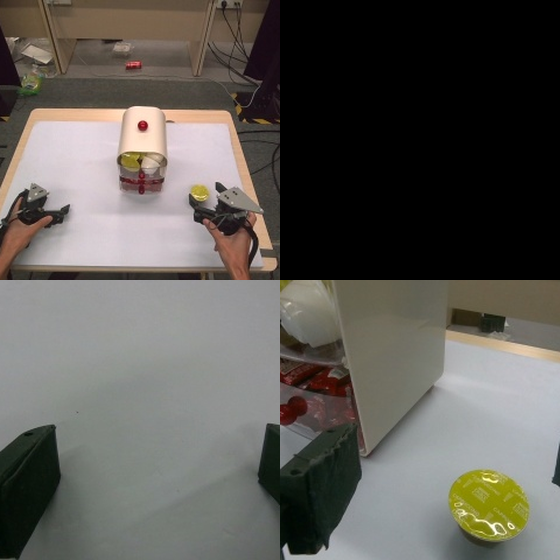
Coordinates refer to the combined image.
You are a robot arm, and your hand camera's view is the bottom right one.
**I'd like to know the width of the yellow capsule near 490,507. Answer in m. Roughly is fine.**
0.05

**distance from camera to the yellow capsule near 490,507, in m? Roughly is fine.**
0.17

